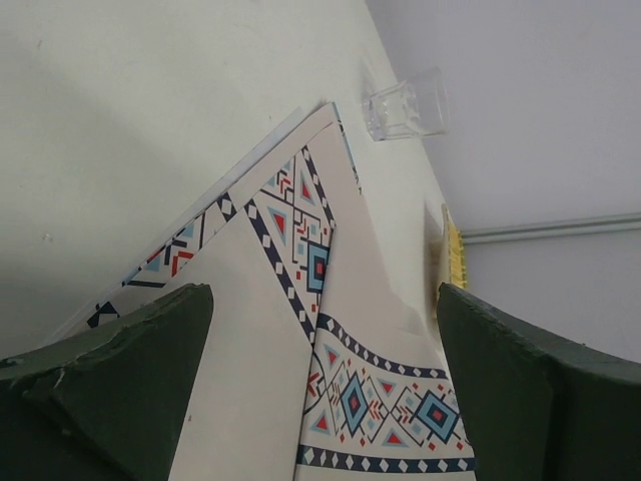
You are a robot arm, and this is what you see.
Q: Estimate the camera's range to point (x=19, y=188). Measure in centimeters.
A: Around 10.9 centimeters.
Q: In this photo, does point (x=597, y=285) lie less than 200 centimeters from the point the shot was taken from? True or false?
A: True.
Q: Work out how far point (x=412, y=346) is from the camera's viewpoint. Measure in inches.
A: Around 15.2 inches.
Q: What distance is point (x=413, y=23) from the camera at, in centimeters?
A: Around 46.2 centimeters.
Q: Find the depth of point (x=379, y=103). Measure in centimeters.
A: Around 37.4 centimeters.
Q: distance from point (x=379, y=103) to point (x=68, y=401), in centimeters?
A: Around 36.0 centimeters.
